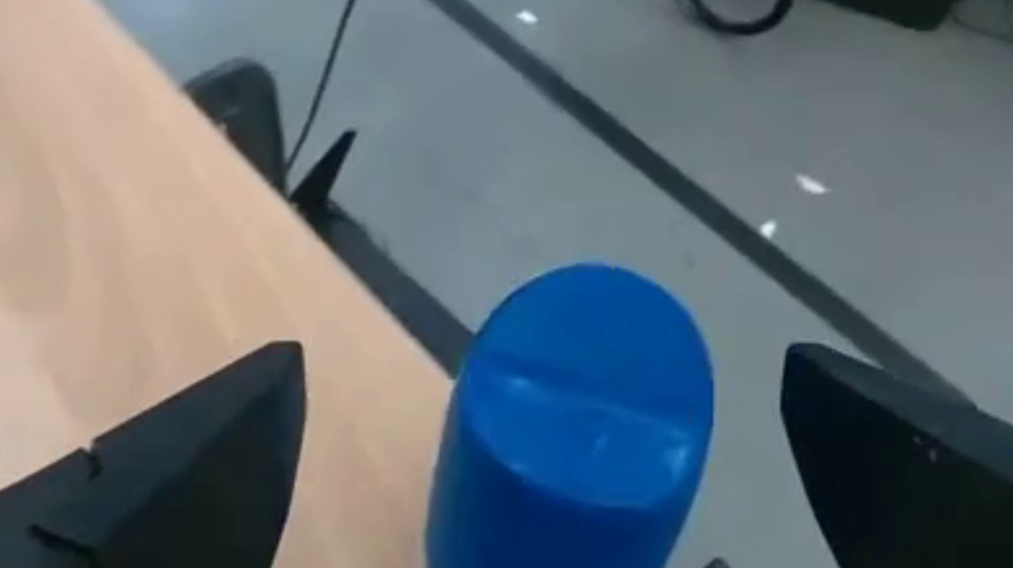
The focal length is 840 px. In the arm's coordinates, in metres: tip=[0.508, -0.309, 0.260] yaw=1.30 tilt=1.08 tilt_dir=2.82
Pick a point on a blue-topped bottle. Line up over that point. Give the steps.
Blue-topped bottle: pixel (572, 437)
Spot straight below the gripper: (541, 427)
Gap right in the image ≈ 0.004 m
Gap up in the image ≈ -0.001 m
Image right, in the arm's axes = (cos(yaw), sin(yaw)) = (cos(1.30), sin(1.30)) = (0.267, 0.964)
Image up, in the arm's axes = (-sin(yaw), cos(yaw)) = (-0.964, 0.267)
Move = gap right * image right + gap up * image up = 0.004 * (0.267, 0.964) + (-0.001) * (-0.964, 0.267) = (0.002, 0.004) m
Target = tip + move = (0.508, -0.309) + (0.002, 0.004) = (0.510, -0.305) m
Length of the move = sqrt(0.002^2 + 0.004^2) = 0.004 m
Lined up already (within 0.02 m)? 0.004 < 0.02, so yes
